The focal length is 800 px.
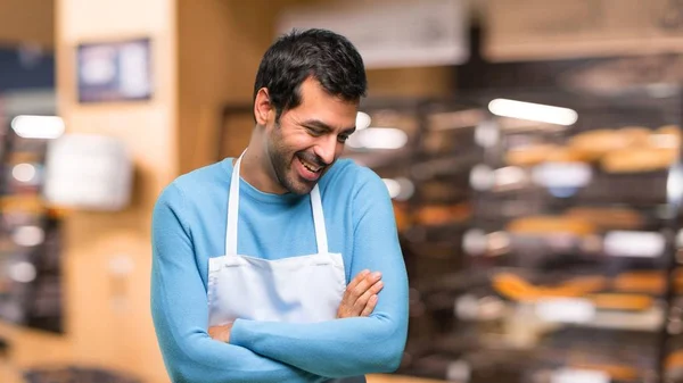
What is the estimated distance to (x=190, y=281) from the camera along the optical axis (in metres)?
1.47

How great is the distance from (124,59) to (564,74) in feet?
11.5

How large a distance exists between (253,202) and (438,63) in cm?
533

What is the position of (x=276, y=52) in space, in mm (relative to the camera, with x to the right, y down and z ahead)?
(-116, -247, 1417)

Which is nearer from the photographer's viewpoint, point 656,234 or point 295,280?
point 295,280

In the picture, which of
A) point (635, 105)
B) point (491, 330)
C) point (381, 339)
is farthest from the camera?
point (491, 330)

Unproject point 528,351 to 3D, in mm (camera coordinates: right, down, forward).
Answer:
(1049, 899, 4465)

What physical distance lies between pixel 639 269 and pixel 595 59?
219cm

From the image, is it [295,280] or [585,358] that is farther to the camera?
[585,358]

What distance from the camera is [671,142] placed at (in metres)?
4.31

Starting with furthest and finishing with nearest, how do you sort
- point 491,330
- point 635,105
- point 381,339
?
point 491,330 > point 635,105 > point 381,339

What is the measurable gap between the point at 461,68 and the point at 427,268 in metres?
2.47

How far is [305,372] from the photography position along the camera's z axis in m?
1.49

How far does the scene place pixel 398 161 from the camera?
517 centimetres

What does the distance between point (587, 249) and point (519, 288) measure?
0.44m

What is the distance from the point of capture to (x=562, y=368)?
4328 millimetres

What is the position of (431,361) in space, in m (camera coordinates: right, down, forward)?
(0.54, 1.01, 4.71)

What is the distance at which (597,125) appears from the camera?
4668mm

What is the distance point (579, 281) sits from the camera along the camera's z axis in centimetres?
447

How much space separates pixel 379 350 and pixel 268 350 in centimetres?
20

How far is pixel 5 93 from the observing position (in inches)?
333

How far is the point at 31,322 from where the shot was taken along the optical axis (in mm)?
5738

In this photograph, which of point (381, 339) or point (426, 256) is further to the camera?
point (426, 256)
